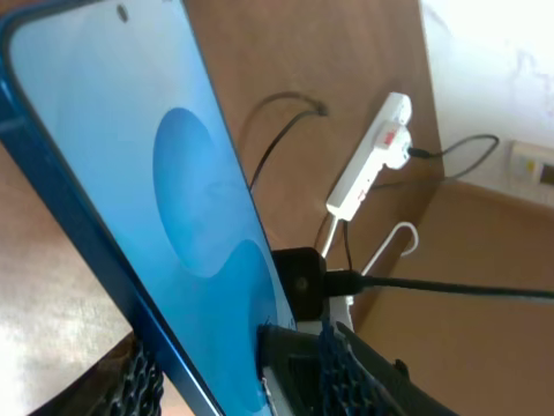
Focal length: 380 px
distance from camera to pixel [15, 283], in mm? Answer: 252 millimeters.
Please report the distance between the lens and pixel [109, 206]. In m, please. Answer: 0.064 meters.
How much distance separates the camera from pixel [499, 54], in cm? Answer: 55.8 centimeters.
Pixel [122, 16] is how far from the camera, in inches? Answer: 3.0 inches.
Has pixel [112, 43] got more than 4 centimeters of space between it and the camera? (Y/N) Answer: Y.
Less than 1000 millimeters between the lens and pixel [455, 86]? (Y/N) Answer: Y.
